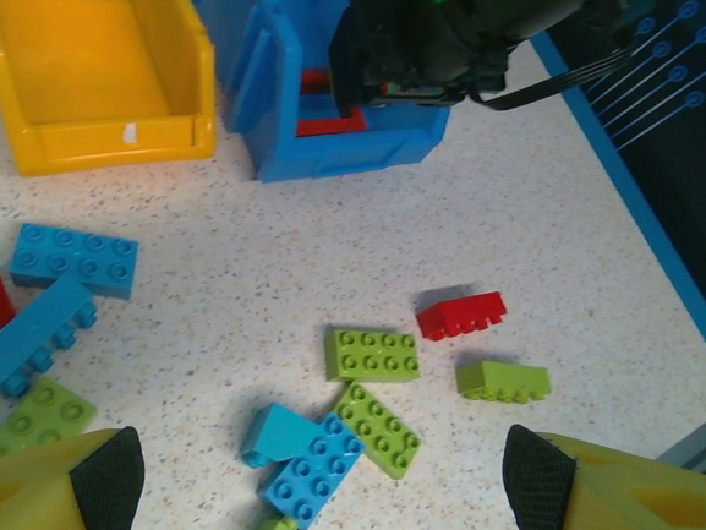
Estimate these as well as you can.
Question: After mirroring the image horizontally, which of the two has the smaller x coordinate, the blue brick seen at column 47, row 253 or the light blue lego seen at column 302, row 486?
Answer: The light blue lego

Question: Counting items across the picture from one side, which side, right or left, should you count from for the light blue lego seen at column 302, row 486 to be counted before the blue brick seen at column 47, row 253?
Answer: Right

